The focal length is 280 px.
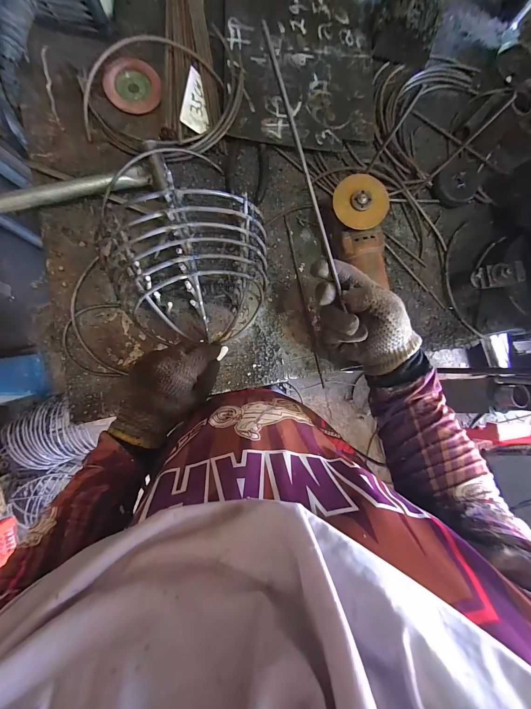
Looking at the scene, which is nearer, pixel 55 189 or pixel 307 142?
pixel 55 189

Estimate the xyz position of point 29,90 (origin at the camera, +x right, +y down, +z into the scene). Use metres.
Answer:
(-0.348, -0.389, 0.418)

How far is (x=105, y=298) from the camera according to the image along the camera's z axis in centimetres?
41.3

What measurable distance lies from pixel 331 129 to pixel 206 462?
54.7 centimetres

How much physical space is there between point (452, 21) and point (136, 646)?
37.49 inches

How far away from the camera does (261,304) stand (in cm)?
45.7

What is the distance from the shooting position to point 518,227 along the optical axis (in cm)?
47.3

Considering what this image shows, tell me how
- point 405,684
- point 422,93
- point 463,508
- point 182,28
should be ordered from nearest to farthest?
point 405,684 < point 463,508 < point 182,28 < point 422,93

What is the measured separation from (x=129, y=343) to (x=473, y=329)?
0.566 meters

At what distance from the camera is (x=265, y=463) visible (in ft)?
0.875

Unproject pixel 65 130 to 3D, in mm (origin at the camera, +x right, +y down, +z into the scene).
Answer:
(-300, -335, 424)

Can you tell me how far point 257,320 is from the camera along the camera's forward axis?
1.493ft

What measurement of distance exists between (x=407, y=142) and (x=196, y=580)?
681 millimetres

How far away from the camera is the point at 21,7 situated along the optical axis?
367 mm

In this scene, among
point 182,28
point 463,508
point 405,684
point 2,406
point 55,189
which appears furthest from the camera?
point 2,406

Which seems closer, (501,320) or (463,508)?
(463,508)

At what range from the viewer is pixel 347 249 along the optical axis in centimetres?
41.5

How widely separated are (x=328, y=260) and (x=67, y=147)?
43.3cm

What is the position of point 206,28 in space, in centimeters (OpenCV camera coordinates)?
(-9.1, -50.3, 43.8)

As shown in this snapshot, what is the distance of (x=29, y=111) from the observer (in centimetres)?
41.5

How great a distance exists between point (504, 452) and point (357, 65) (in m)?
1.398

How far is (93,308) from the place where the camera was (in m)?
0.405

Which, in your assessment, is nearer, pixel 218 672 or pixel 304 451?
pixel 218 672
